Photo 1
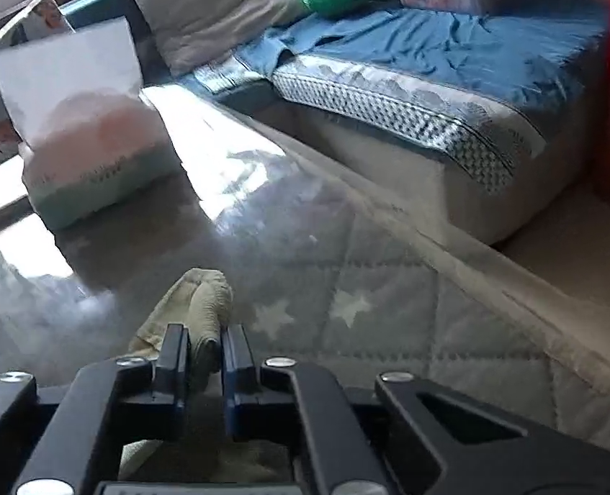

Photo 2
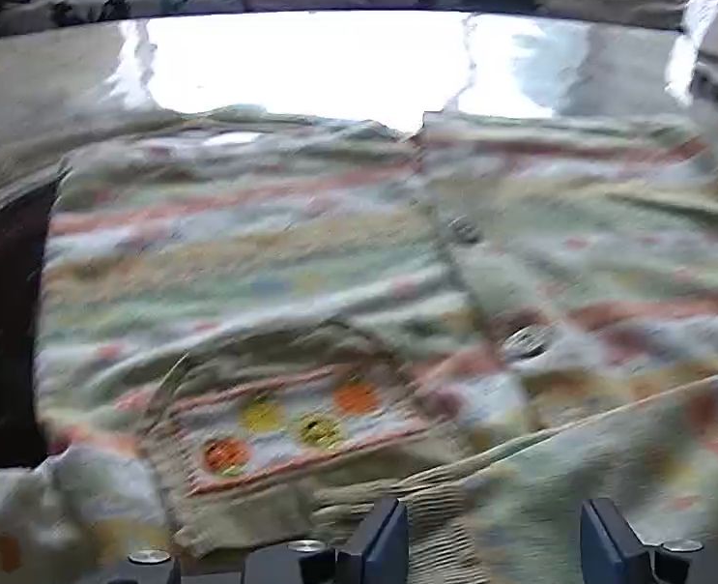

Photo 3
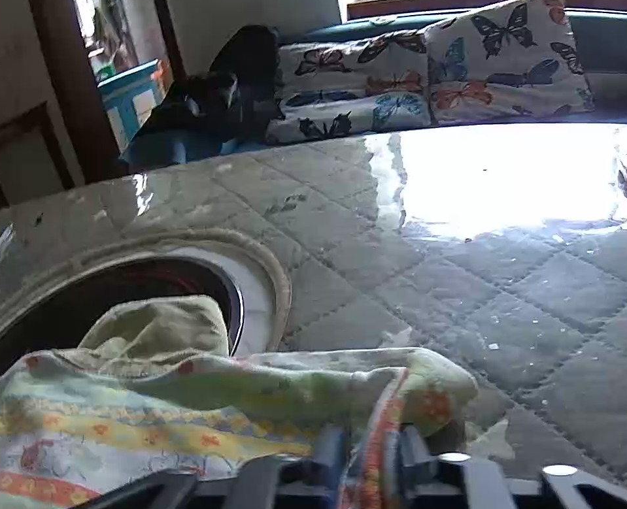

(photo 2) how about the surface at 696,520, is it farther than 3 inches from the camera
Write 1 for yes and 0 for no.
1

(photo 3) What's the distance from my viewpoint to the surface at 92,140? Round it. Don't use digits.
one hundred one inches

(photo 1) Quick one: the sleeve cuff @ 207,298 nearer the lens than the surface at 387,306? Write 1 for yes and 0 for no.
1

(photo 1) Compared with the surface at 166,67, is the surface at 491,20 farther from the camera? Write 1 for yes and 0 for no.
0

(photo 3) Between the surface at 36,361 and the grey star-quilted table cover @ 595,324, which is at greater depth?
the surface at 36,361

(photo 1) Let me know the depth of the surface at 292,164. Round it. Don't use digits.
fourteen inches

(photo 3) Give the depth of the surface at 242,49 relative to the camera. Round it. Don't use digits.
seventy-one inches

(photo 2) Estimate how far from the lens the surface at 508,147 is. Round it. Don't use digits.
fourteen inches

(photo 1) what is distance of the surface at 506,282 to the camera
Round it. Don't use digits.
nine inches

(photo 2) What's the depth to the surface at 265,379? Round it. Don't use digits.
eight inches

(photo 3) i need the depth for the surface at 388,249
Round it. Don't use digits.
twelve inches

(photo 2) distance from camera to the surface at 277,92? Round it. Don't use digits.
sixteen inches

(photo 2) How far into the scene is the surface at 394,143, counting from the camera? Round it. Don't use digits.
fourteen inches

